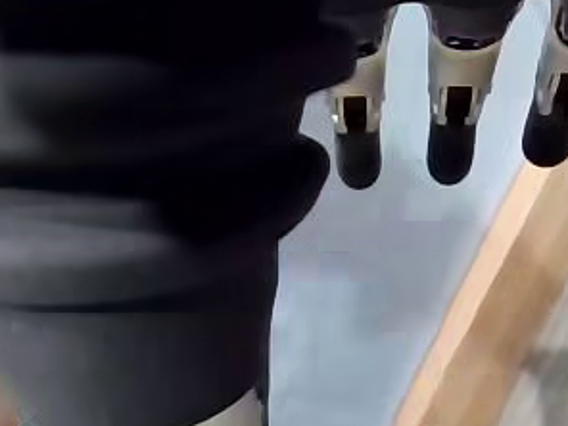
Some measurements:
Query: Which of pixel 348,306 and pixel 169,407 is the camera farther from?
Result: Pixel 348,306
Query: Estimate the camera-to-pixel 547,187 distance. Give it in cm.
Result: 43.5cm
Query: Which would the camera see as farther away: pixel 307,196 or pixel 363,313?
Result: Pixel 363,313
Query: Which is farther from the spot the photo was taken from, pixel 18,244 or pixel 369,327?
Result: Pixel 369,327
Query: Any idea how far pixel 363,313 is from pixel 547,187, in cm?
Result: 21.3cm
